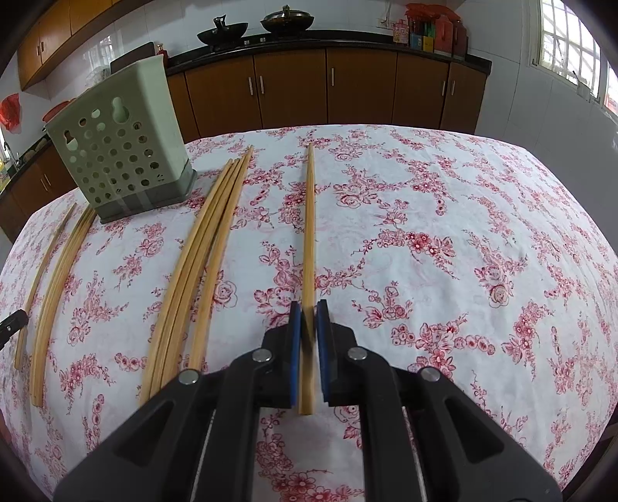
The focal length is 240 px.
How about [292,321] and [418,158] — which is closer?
[292,321]

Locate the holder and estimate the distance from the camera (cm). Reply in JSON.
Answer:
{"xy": [119, 151], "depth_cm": 14.7}

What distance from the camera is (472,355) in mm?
105

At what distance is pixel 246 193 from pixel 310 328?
0.140 meters

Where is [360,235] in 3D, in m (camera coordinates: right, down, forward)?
(0.038, -0.012, 0.168)

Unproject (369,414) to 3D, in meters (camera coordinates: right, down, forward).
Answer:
(0.017, 0.044, 0.052)

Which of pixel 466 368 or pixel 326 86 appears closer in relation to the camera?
pixel 466 368

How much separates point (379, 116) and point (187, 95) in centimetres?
113.7

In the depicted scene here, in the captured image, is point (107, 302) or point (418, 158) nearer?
point (107, 302)

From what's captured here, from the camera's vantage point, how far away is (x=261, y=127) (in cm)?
122.0

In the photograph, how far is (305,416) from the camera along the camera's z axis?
0.311 feet

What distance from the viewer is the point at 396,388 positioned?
6.0cm

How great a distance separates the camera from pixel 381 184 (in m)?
0.211

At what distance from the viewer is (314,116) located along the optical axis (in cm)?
121.3

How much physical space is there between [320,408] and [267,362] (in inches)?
1.91

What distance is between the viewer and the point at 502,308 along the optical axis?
120 millimetres

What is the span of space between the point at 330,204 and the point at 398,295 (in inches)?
3.73

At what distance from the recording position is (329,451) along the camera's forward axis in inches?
3.23
